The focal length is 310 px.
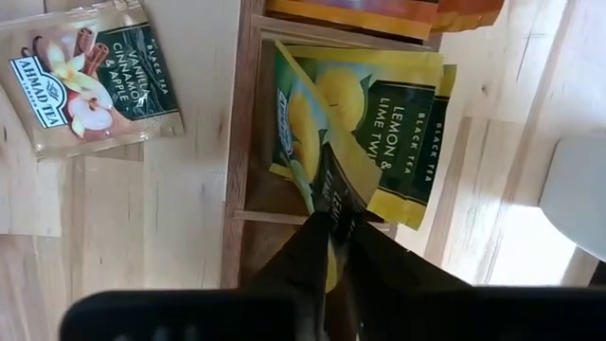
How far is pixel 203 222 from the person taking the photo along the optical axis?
0.591ft

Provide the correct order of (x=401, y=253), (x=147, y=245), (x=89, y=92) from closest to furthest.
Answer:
(x=401, y=253) < (x=89, y=92) < (x=147, y=245)

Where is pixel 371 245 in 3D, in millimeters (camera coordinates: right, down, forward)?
(16, 19, 77)

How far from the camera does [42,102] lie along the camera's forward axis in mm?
149

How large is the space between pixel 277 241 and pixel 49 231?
0.129m

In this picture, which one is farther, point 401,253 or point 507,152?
point 507,152

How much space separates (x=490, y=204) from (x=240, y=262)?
16.5 centimetres

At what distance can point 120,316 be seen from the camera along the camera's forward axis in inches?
1.35

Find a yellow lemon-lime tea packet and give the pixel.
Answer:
(327,161)

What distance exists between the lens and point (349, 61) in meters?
0.109

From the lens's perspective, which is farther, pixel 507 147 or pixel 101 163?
pixel 507 147

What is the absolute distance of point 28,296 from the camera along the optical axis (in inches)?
7.07

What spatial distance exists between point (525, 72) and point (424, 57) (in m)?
0.120

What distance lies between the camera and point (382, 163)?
113 mm

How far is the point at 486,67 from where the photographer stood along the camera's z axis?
176 millimetres

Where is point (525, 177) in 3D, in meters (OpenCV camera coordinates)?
(0.141, 0.005, 0.199)

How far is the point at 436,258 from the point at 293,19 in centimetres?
17.7

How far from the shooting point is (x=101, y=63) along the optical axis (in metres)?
0.148
